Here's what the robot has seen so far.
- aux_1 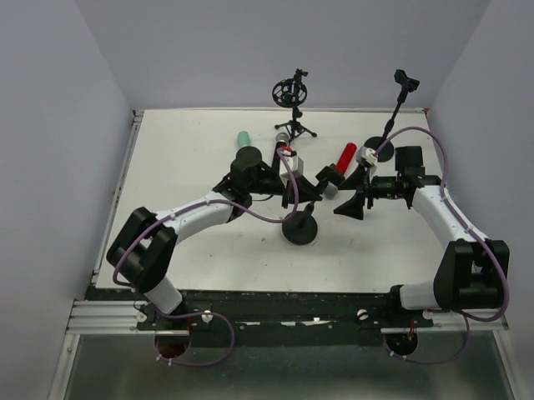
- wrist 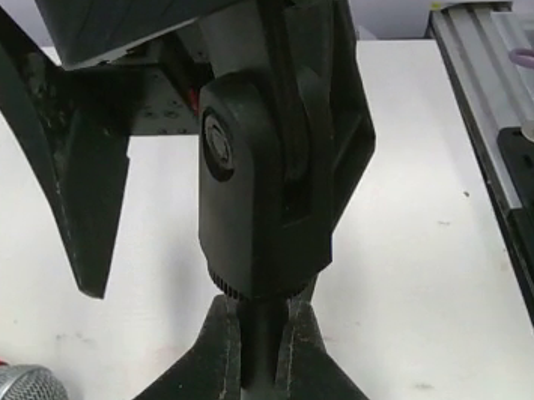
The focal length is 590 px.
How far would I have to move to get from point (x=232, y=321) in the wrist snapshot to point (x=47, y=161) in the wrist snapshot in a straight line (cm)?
13.2 centimeters

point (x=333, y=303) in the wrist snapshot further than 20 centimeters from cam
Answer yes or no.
yes

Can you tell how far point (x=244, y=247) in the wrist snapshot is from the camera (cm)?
10.6 centimeters

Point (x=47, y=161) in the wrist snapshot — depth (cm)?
22.7 centimeters

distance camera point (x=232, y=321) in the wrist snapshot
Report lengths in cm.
12.6 centimeters

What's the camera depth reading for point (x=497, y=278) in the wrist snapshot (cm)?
42.5 centimeters

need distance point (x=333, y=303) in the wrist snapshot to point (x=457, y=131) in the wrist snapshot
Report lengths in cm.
22.0 centimeters

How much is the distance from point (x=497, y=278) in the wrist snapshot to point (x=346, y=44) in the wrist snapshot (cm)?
29.4 centimeters

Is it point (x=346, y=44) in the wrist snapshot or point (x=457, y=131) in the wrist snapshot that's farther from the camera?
point (x=457, y=131) in the wrist snapshot

